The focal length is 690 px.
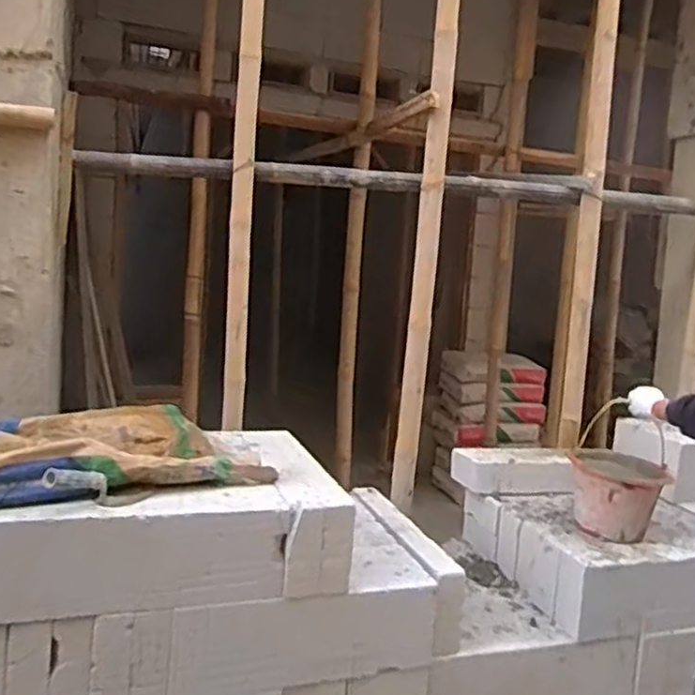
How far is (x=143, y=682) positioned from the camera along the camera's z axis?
1477 millimetres

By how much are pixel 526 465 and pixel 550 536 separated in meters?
0.338

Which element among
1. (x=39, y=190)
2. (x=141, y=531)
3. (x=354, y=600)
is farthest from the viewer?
(x=39, y=190)

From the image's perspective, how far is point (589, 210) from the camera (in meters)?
2.443

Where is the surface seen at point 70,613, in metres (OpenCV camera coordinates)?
(-0.546, 0.522, 1.402)

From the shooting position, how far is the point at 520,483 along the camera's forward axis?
2216mm

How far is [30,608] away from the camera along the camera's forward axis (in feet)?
4.478

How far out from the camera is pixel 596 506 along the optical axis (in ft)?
6.426

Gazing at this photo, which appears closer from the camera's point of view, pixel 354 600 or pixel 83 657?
pixel 83 657

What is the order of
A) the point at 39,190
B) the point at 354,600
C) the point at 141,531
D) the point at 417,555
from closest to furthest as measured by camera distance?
the point at 141,531 < the point at 354,600 < the point at 417,555 < the point at 39,190

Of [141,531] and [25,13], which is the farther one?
[25,13]

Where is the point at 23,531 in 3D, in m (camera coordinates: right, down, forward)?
(-0.617, 0.348, 1.343)

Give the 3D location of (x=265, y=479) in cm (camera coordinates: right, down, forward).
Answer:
(-19.0, 30.5, 163.1)

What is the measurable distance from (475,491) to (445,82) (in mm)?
1320

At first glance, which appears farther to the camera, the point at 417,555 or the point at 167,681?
the point at 417,555

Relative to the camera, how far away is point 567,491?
7.109ft

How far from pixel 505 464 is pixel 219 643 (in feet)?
3.539

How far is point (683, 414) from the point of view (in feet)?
5.625

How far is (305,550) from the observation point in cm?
152.3

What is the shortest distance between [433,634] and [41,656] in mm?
852

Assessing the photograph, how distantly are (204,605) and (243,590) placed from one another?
0.083 metres

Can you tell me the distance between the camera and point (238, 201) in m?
2.074

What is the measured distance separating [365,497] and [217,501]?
0.714 metres
